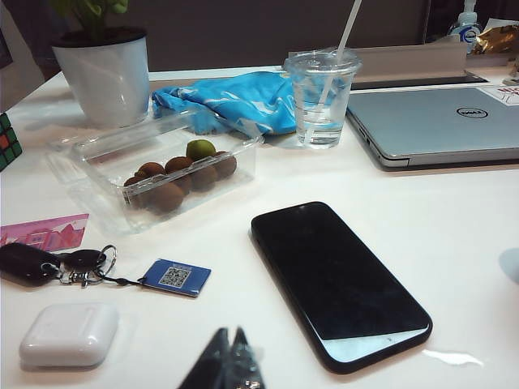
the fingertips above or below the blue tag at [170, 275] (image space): below
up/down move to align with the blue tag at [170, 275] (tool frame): down: 5 inches
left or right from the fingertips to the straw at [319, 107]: right
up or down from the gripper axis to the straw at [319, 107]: down
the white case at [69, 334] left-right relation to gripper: left
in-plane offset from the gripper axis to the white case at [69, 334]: left: 5 inches / down: 4 inches
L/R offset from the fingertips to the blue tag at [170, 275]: left: 3 inches
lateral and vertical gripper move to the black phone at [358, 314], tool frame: right: 3 inches / down: 5 inches
